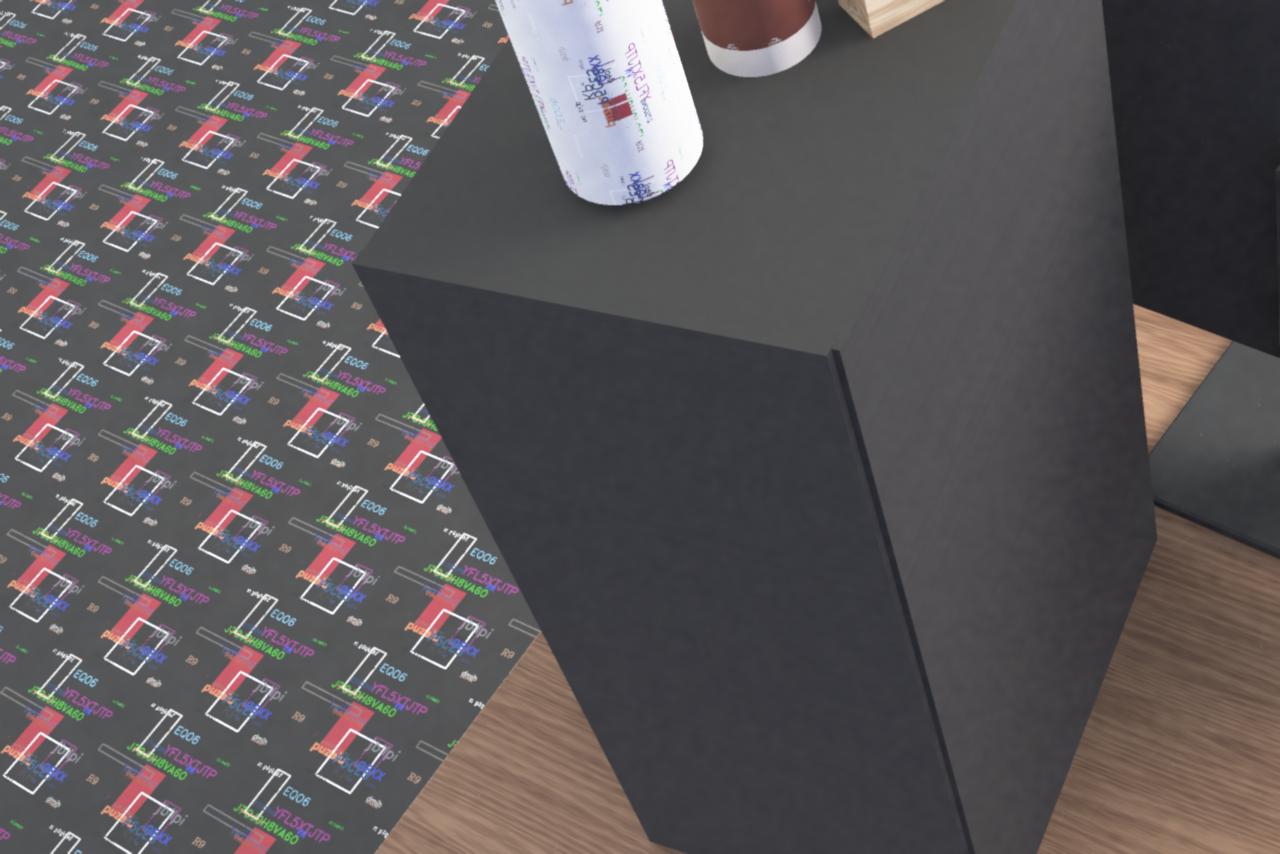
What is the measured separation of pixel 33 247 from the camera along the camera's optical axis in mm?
2804

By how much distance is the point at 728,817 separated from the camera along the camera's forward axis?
3.867 ft

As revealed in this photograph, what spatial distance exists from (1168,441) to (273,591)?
1236 mm

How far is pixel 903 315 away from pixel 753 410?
0.072 metres

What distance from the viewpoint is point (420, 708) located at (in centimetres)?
215.2

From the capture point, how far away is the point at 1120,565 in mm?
1238

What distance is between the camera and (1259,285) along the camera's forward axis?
1.228m

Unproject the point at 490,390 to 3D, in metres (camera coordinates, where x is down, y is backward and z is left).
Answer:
(-0.016, -0.910, 0.066)

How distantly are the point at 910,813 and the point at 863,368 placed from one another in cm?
34.9

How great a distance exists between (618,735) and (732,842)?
0.110 meters

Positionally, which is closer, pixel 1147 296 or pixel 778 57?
pixel 778 57

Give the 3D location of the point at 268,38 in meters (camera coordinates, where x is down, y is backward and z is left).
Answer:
(-0.562, -2.973, 0.538)

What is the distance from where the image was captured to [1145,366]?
1.401m

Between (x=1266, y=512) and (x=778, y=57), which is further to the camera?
(x=1266, y=512)

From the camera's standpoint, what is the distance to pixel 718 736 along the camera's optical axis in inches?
43.14

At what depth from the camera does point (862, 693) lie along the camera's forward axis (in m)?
0.983

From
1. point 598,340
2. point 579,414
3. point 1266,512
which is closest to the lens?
point 598,340

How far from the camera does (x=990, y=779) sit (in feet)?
3.536

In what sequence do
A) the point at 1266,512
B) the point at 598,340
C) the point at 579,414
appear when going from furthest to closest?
1. the point at 1266,512
2. the point at 579,414
3. the point at 598,340

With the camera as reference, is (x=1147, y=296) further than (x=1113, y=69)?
Yes

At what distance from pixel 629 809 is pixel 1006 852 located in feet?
0.841

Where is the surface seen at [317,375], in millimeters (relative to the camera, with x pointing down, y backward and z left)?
(-63, -2507, 394)

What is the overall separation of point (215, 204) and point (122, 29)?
0.480 meters
